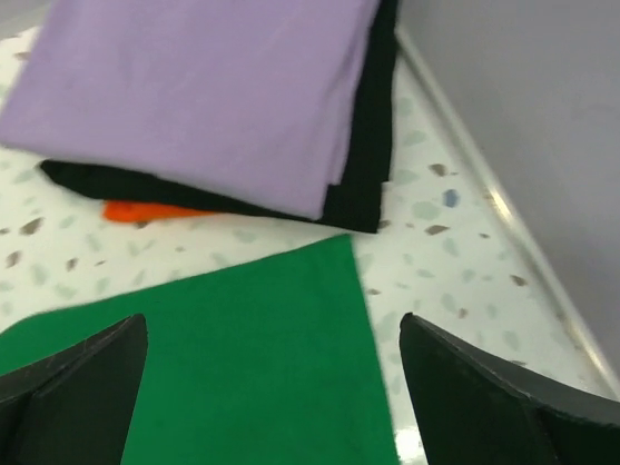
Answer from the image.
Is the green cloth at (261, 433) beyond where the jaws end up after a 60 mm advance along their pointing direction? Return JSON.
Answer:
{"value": false}
